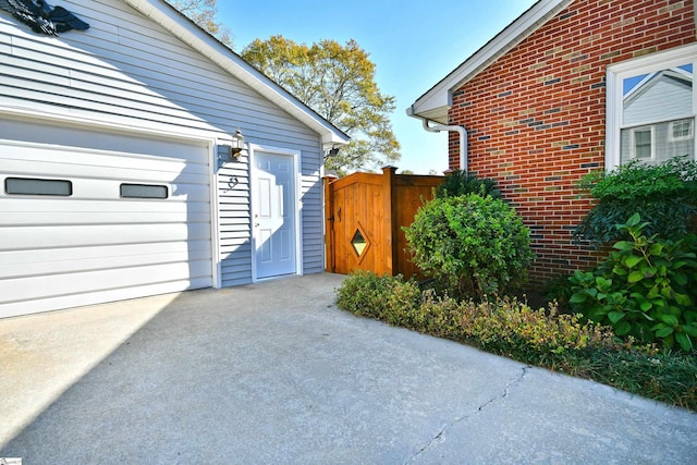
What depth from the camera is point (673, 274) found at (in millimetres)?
2750

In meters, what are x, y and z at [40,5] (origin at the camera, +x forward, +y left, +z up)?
(3.79, 3.23, 2.38)

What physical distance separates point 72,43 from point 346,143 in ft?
13.0

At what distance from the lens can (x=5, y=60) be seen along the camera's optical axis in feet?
11.8

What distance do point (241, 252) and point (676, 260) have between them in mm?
4876

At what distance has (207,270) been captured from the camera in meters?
5.12

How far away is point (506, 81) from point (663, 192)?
7.64 ft

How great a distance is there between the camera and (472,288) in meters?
3.69

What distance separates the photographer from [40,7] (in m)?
3.79

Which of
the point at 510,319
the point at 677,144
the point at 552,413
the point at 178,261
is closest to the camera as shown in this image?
the point at 552,413

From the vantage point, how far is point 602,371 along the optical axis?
231 centimetres

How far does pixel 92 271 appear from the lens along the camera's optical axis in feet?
13.7

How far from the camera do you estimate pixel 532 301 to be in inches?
162

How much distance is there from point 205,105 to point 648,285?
5.36 meters

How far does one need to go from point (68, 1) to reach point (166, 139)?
1.69 m

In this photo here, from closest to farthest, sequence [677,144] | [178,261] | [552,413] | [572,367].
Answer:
[552,413]
[572,367]
[677,144]
[178,261]

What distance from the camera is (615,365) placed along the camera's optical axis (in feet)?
7.56

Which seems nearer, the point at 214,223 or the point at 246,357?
the point at 246,357

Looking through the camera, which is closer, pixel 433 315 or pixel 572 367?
pixel 572 367

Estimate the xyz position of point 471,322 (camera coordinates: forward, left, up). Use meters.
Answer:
(2.97, -1.01, -0.74)

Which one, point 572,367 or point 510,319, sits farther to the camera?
point 510,319

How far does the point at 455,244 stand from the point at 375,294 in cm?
96

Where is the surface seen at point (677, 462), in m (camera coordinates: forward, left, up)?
(1.54, -1.40, -0.98)
